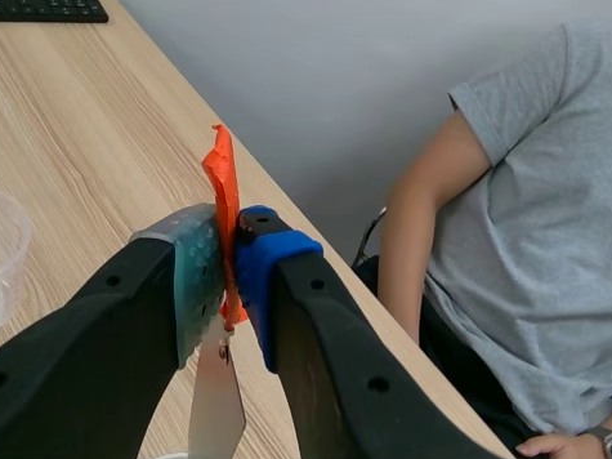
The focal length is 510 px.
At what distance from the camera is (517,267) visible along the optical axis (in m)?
0.732

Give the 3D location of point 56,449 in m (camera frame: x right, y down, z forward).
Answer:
(-0.034, 0.030, 0.067)

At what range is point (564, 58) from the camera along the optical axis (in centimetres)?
72.8

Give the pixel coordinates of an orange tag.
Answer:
[222, 199]

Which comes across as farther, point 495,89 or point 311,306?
point 495,89

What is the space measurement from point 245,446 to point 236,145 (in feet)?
1.236

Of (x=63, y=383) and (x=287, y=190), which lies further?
(x=287, y=190)

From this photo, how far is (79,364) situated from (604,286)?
0.793m

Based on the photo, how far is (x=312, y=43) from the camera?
878mm

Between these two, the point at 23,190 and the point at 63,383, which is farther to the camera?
the point at 23,190

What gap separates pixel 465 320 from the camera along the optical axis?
753mm

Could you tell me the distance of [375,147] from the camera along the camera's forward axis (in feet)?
3.385

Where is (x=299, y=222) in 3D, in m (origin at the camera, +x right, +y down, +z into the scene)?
(-0.008, -0.009, 0.600)

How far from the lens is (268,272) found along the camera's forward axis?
0.102 meters

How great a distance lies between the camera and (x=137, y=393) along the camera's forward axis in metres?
0.092

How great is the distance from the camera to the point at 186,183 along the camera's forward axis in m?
0.565

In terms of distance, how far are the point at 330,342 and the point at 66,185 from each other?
1.601 feet

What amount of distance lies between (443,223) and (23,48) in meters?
0.657
